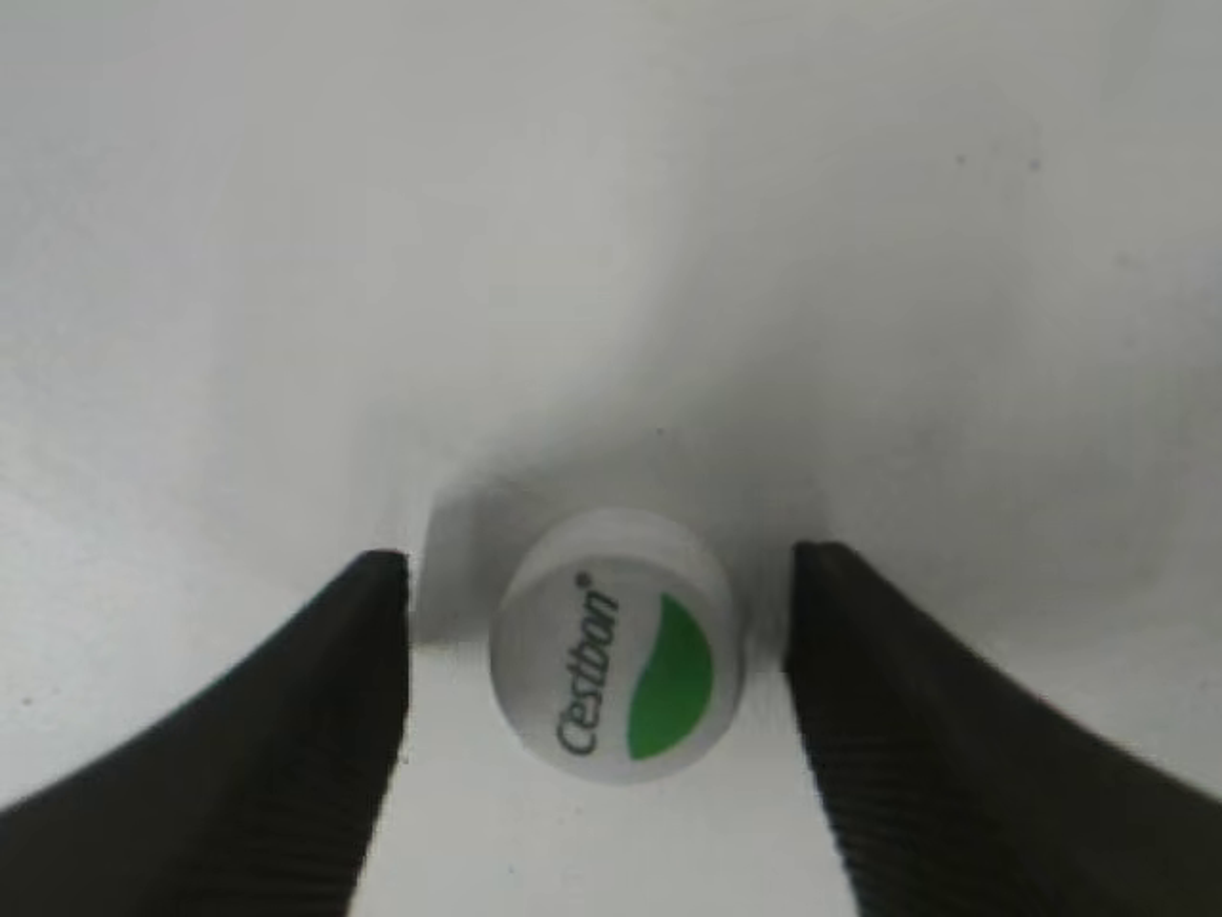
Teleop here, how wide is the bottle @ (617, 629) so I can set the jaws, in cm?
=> 3.0
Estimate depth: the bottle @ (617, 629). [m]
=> 0.111
